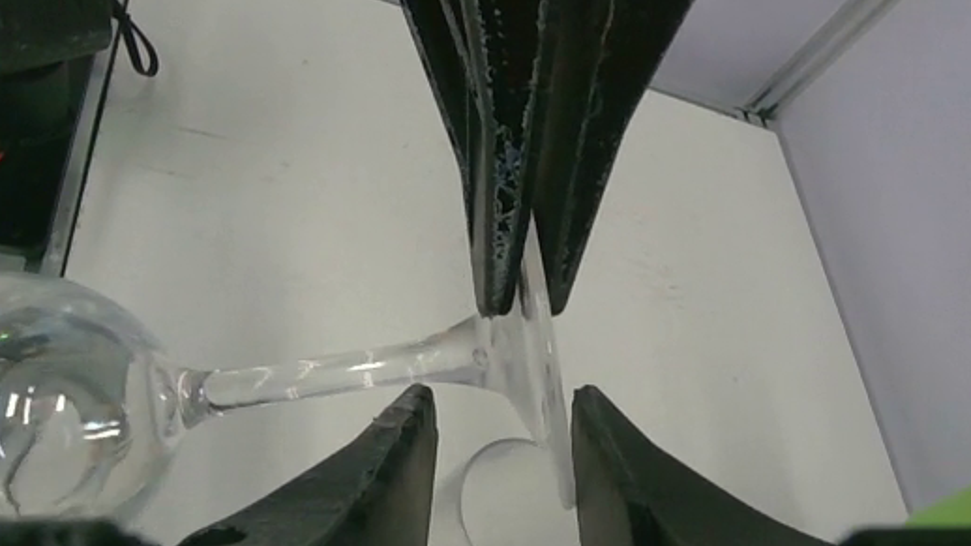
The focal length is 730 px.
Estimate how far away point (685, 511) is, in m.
0.084
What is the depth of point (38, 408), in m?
0.141
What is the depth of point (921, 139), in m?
0.749
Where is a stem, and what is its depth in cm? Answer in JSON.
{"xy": [452, 357], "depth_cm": 14.9}
